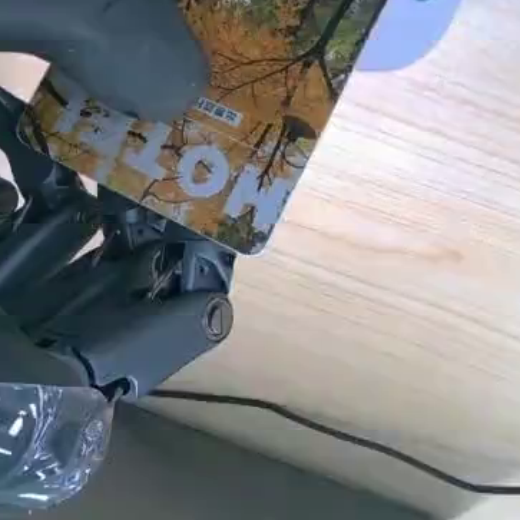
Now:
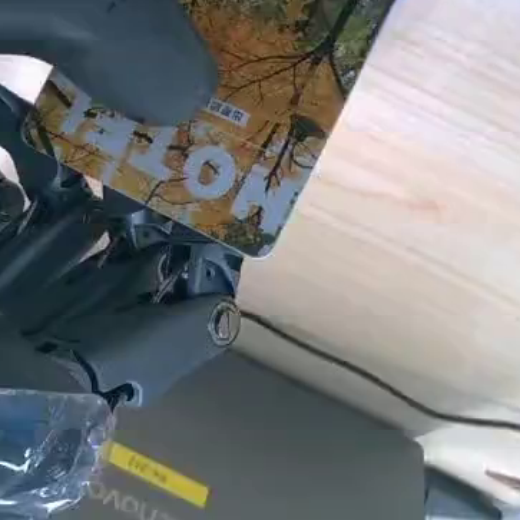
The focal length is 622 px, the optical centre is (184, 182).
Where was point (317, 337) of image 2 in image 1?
[337, 418]
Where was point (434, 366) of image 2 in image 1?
[464, 433]
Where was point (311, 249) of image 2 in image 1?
[329, 320]
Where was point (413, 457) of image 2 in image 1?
out of view
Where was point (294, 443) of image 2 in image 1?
out of view
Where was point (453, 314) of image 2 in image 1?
[481, 371]
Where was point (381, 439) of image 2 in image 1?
out of view
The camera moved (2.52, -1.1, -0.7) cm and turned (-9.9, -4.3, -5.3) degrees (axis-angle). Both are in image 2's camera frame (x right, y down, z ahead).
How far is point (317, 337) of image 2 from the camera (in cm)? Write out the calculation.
Match in image 1: (337, 418)
Lens distortion: small
Without the rotation = (337, 418) rotated by (9.9, 4.3, 5.3) degrees = (361, 320)
Disparity in x = 361 - 317 = 44 px
Pixels from centre = 361 - 184 = 177 px
Depth = (focal length * move right - pixels from centre * move ahead) / disparity = (622 * 2.52 - 177 * (-0.7)) / 44 = (1567.44 - (-123.9)) / 44 = 1691.34 / 44 = 38.4 cm
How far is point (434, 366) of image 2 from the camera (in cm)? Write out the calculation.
Match in image 1: (464, 433)
Lens distortion: small
Without the rotation = (464, 433) rotated by (9.9, 4.3, 5.3) degrees = (485, 347)
Disparity in x = 485 - 434 = 51 px
Pixels from centre = 485 - 184 = 301 px
Depth = (focal length * move right - pixels from centre * move ahead) / disparity = (622 * 2.52 - 301 * (-0.7)) / 51 = (1567.44 - (-210.7)) / 51 = 1778.14 / 51 = 34.9 cm
